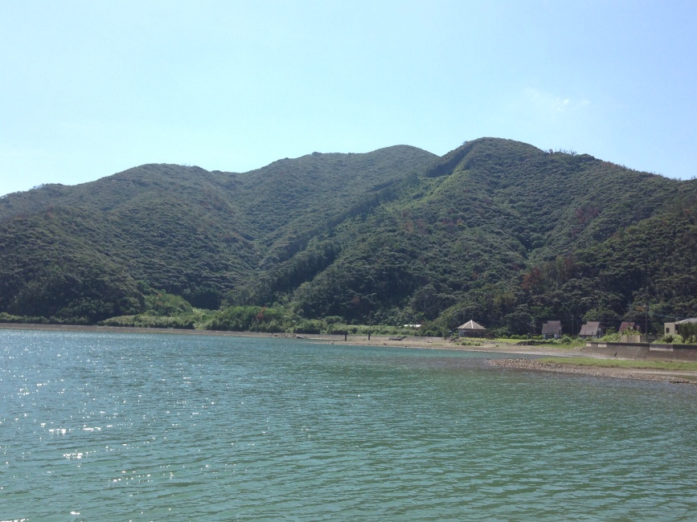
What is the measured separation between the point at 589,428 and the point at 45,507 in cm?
1793

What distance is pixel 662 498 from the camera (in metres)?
13.0

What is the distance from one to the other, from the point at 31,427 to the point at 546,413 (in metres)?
19.5

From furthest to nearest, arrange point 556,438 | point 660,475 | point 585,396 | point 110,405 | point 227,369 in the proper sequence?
point 227,369
point 585,396
point 110,405
point 556,438
point 660,475

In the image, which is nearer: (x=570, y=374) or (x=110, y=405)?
(x=110, y=405)

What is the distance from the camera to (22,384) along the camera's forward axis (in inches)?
1168

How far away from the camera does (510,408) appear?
2572 cm

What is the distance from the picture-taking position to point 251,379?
3510 centimetres

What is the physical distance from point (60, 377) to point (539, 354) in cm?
5361

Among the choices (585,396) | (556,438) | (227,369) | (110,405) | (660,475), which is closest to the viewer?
(660,475)

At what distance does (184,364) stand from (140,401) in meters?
19.8

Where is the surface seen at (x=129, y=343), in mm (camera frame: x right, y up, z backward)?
(-27564, -10421, -73613)

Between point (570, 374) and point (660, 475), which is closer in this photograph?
point (660, 475)

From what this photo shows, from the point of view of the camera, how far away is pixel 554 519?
37.4 feet

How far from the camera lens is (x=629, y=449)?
18.0 m

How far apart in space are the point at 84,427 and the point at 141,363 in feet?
86.1

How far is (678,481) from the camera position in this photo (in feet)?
47.3

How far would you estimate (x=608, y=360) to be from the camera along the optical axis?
53.1m

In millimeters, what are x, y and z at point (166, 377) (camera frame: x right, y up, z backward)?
(-10820, -6954, -34572)

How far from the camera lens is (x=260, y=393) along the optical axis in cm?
2862

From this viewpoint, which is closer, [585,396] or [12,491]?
[12,491]

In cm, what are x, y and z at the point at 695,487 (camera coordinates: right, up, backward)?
(850, -555, -1392)

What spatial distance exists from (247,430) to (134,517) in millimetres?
8523
